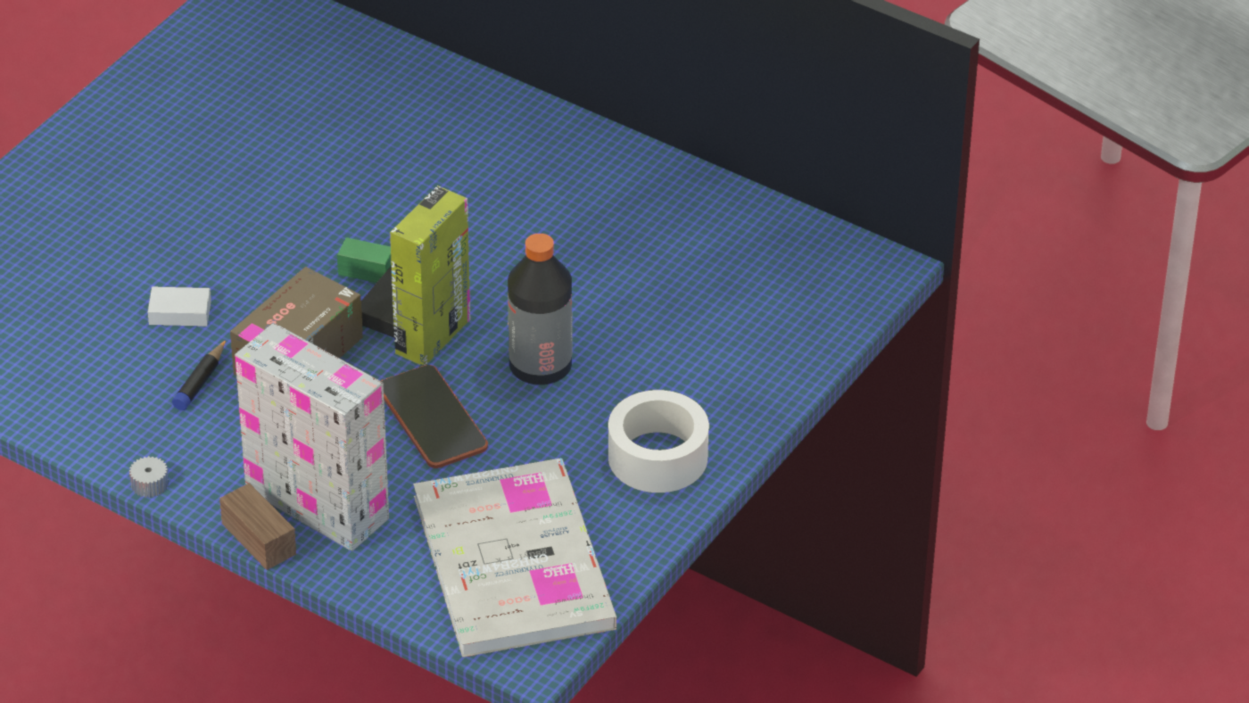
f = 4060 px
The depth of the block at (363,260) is 15 feet.
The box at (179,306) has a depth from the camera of 15 feet.
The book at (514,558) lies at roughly 14 feet from the camera.
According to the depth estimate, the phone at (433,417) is 14 feet from the camera.
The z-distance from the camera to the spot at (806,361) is 15 feet.
